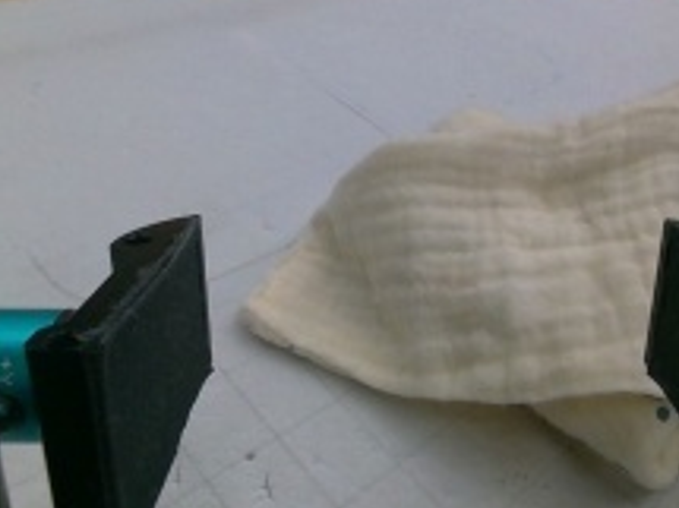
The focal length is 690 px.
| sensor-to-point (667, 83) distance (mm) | 356 |
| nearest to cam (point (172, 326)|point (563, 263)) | point (172, 326) |
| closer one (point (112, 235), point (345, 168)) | point (112, 235) |
